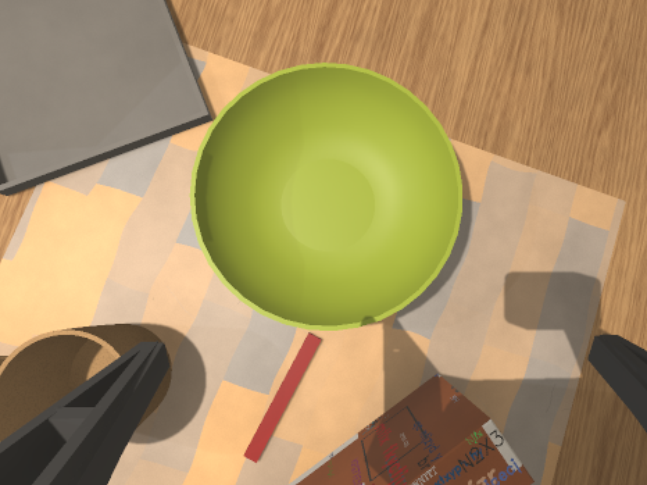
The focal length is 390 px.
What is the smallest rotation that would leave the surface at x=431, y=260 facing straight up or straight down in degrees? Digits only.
67
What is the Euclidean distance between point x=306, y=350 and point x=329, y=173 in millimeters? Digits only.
133
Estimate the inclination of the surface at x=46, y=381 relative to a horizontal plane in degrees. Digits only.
86
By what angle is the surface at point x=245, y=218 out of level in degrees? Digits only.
38
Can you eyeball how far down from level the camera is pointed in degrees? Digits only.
85
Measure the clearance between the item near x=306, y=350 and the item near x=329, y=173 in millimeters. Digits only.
29
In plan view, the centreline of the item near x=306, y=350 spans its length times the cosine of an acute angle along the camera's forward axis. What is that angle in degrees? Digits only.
33
